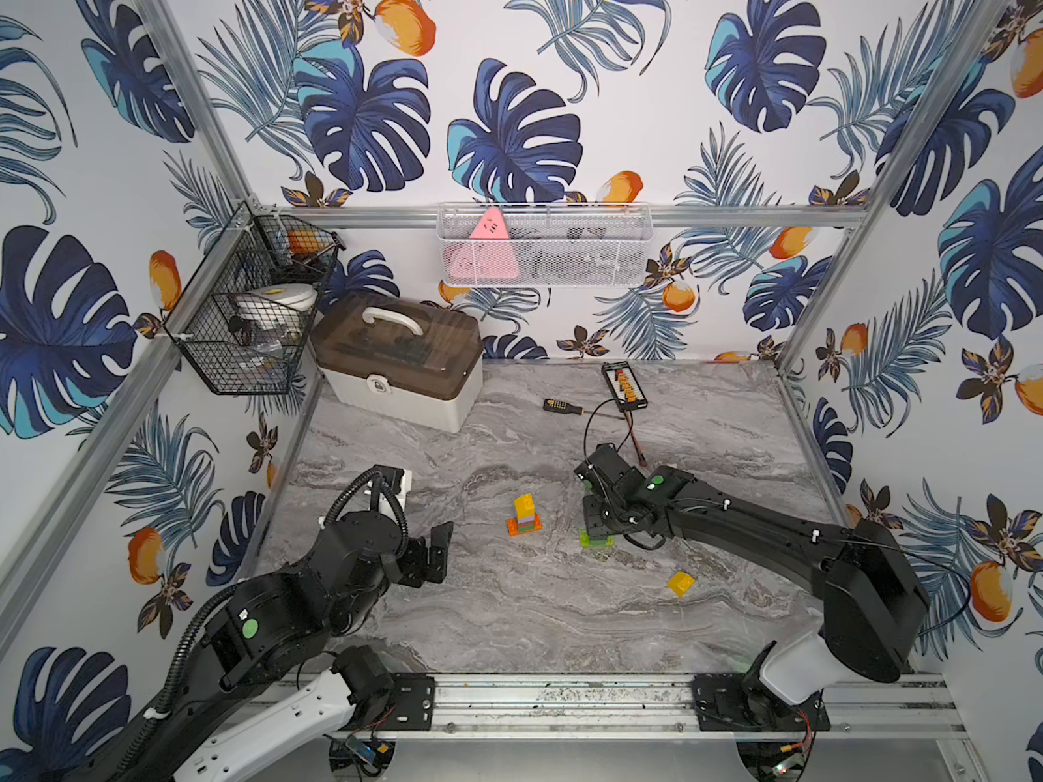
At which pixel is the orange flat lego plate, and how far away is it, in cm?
(532, 524), 94.0 cm
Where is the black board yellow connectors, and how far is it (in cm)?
(624, 383), 116.7 cm
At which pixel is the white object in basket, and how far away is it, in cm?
(280, 304), 81.1 cm
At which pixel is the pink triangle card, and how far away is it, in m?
(487, 256), 0.886 m
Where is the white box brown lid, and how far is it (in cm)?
(411, 358), 100.7 cm
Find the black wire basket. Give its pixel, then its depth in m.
(245, 312), 0.815 m
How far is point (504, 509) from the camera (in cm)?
97.9
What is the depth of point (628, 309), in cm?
114.7
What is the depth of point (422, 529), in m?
0.952
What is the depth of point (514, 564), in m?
0.910
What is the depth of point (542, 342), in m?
1.226
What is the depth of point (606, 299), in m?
1.136
